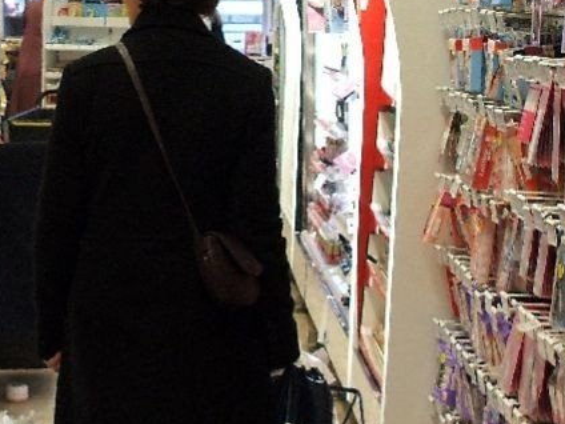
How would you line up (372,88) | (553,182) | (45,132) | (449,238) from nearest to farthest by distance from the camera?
(553,182) < (449,238) < (372,88) < (45,132)

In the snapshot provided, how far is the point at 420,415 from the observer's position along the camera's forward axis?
4616 millimetres

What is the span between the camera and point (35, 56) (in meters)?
10.5

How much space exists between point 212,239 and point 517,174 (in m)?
0.92

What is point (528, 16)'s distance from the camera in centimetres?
373

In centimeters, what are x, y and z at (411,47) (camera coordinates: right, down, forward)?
(41, -53, 438)

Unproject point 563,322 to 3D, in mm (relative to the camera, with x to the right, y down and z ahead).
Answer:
(632, 252, 3051)

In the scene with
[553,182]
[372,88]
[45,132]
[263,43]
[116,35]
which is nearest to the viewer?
[553,182]

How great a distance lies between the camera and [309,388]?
3.23m

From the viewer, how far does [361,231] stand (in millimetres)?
5266

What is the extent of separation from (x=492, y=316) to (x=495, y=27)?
0.87 meters

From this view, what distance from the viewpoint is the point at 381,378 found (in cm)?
473

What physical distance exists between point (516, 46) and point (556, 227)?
0.91 metres

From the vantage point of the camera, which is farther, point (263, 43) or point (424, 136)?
point (263, 43)

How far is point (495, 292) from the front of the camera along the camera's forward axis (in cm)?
368

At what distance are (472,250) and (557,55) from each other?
766mm

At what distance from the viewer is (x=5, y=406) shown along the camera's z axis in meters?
6.08

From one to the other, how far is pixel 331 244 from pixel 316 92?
1.10m

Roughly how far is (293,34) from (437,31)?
3.71m

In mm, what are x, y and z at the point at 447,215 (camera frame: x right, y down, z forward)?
(517, 13, 4242)

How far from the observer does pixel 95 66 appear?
9.73 ft

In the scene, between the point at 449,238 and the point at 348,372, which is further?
the point at 348,372

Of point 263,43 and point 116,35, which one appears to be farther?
point 263,43
